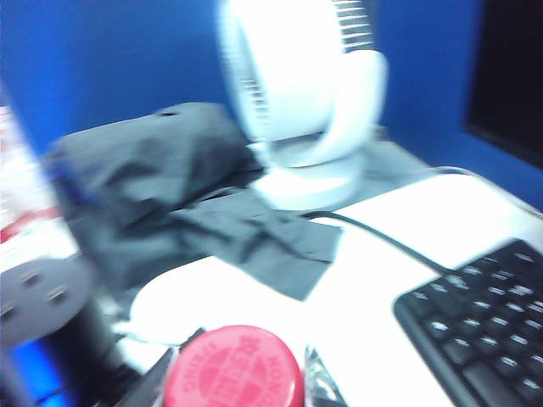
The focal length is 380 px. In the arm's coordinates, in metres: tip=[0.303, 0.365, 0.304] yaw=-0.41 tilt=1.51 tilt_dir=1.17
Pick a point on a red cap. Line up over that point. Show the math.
Red cap: pixel (235, 367)
Going straight down, the gripper lands at: (240, 352)
Gap right in the image ≈ 0.001 m
Gap up in the image ≈ -0.007 m
Image right, in the arm's axes = (cos(yaw), sin(yaw)) = (cos(-0.41), sin(-0.41)) = (0.917, -0.399)
Image up, in the arm's axes = (-sin(yaw), cos(yaw)) = (0.399, 0.917)
Move = gap right × image right + gap up × image up = 0.001 × (0.917, -0.399) + (-0.007) × (0.399, 0.917) = (-0.002, -0.007) m
New position = tip + move = (0.303, 0.365) + (-0.002, -0.007) = (0.301, 0.358) m
Distance to move = √((-0.002)² + (-0.007)²) = 0.007 m
Already lined up (within 0.02 m)? 0.007 < 0.02, so yes
